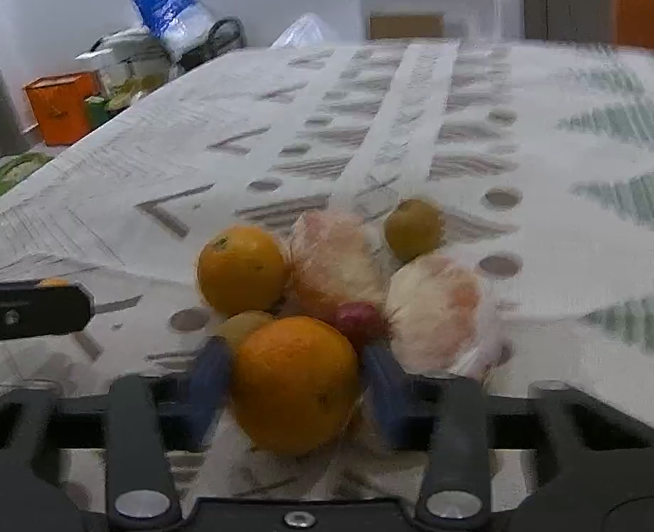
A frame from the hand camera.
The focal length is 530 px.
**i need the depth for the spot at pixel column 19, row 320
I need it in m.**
approx. 0.148 m

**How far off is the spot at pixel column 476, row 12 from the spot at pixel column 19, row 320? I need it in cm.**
approx. 164.9 cm

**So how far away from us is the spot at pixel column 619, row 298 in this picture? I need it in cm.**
approx. 19.2 cm

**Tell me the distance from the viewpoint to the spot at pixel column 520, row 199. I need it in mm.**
approx. 252 mm

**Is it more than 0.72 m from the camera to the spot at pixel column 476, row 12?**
yes

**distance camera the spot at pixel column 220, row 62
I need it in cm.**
approx. 53.0 cm

